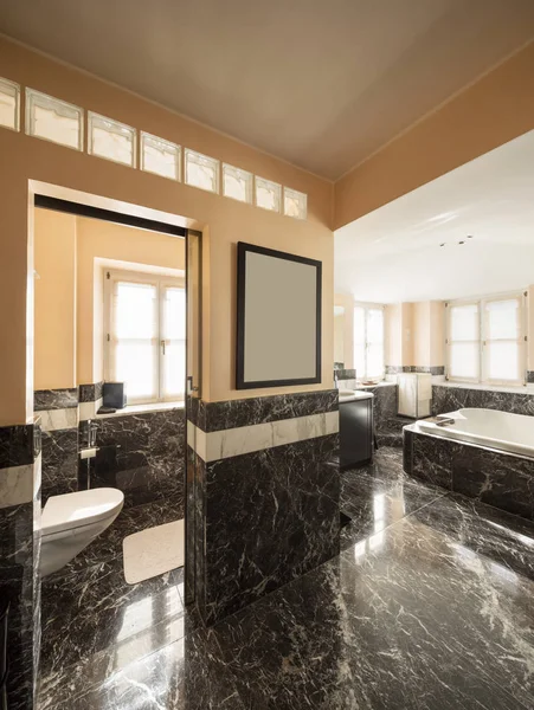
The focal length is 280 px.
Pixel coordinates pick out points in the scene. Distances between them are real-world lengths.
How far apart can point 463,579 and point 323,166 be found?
102 inches

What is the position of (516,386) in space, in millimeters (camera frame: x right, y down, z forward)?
(3623, 455, 4109)

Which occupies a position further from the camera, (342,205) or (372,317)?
(372,317)

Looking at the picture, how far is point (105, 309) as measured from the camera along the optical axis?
8.89 ft

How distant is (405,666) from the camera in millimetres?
1213

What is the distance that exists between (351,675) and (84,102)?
261 centimetres

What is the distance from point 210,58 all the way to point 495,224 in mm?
2003

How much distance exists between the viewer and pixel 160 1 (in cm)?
89

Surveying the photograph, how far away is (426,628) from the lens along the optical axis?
1.38m

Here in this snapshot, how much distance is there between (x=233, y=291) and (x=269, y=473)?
1.00 meters

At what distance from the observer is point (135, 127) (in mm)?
1265

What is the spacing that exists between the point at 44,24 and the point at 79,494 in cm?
230

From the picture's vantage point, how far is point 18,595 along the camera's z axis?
1.04m

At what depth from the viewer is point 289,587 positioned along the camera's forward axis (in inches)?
63.4

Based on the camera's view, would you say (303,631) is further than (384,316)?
No

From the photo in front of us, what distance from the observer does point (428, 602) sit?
152cm

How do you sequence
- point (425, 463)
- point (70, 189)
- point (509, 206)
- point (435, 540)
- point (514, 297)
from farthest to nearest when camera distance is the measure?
point (514, 297)
point (425, 463)
point (435, 540)
point (509, 206)
point (70, 189)

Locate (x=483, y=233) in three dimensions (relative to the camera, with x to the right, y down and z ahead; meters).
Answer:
(1.63, -0.92, 2.14)

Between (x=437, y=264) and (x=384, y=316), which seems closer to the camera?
(x=437, y=264)

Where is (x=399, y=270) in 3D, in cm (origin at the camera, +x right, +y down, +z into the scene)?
(149, -95, 319)

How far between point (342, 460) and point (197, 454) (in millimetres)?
2171

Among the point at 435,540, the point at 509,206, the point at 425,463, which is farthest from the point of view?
the point at 425,463

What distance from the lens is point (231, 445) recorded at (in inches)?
56.8
